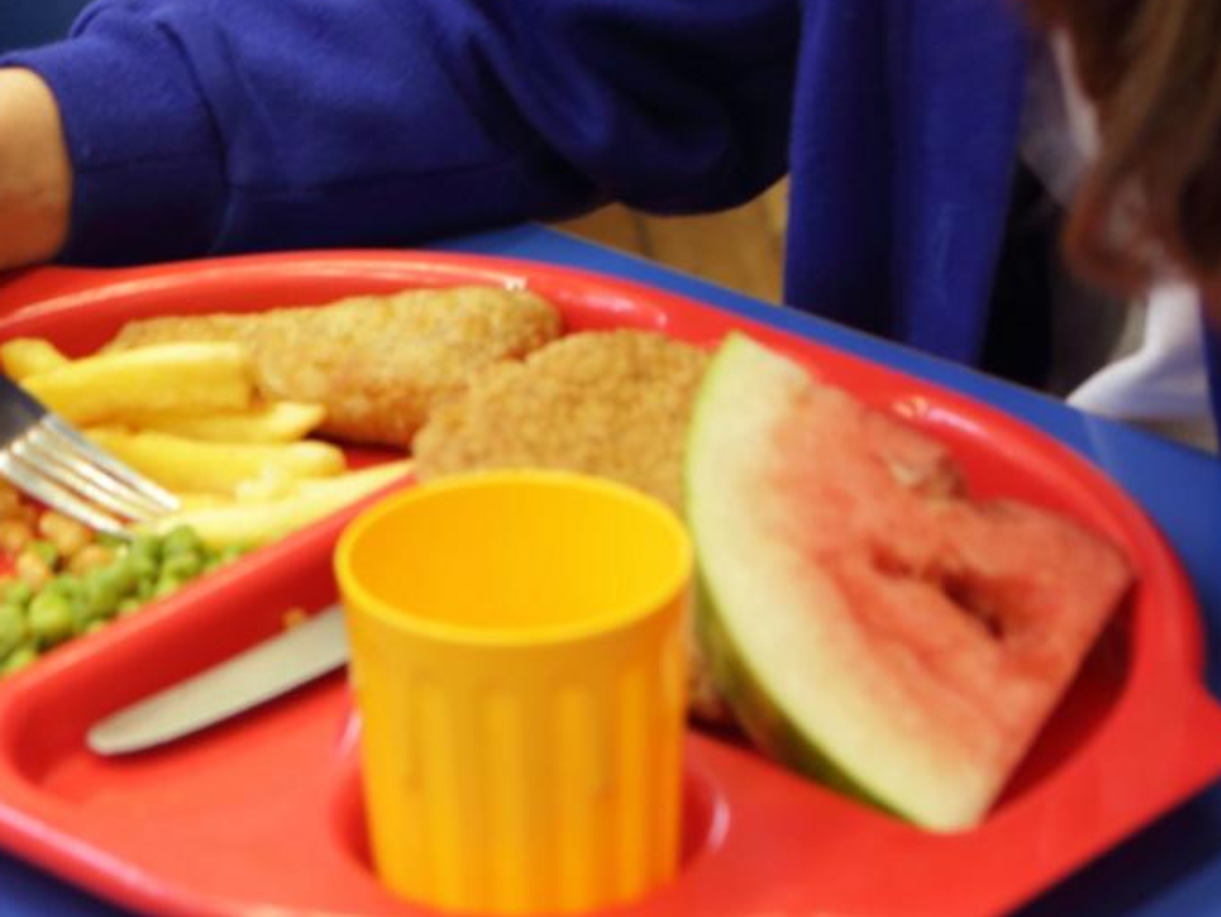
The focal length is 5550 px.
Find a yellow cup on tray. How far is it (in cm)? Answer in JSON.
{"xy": [520, 692], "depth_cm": 106.4}
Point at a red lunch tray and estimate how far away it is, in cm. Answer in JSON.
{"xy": [301, 762], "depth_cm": 115.8}
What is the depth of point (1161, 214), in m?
1.195
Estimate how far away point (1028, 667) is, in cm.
115.6
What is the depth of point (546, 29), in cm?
142.9
